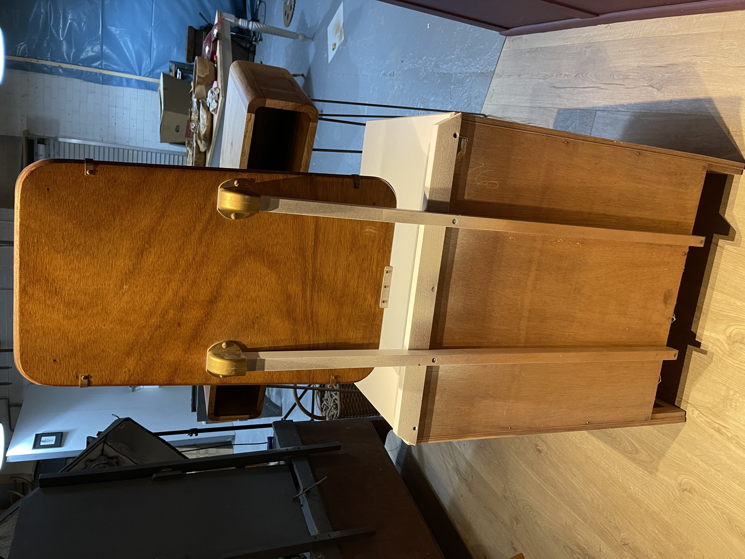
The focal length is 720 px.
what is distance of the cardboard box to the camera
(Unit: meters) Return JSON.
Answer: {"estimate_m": 4.18}
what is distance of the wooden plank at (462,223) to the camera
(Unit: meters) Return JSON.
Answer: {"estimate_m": 1.61}
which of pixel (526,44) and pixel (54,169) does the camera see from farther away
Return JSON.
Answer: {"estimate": "pixel (526,44)"}
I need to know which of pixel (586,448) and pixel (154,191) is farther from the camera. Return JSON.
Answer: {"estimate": "pixel (586,448)"}
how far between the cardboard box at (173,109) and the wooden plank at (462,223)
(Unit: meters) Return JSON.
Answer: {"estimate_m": 3.03}
